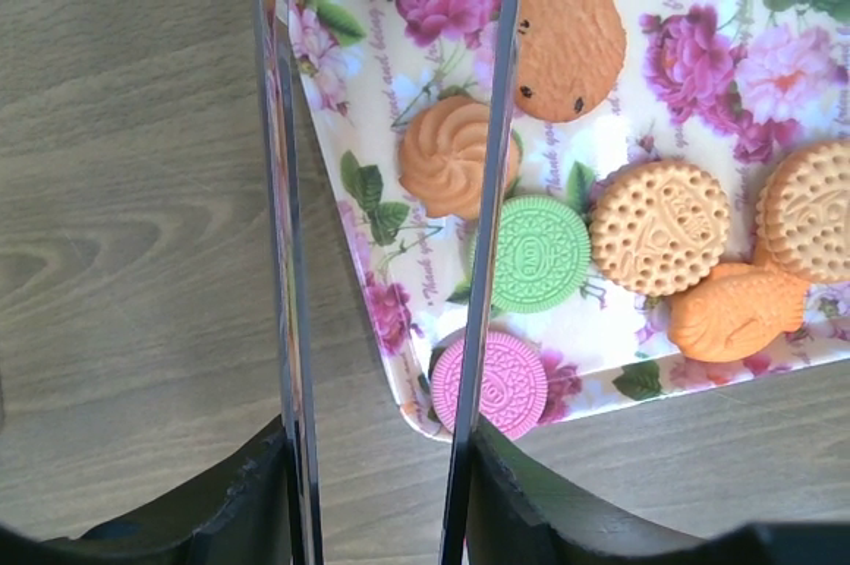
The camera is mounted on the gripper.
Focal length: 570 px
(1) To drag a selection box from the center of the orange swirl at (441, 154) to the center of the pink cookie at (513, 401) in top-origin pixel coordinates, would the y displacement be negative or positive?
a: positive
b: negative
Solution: a
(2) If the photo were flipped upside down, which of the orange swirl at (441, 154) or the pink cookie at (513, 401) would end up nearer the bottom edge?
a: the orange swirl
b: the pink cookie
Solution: a
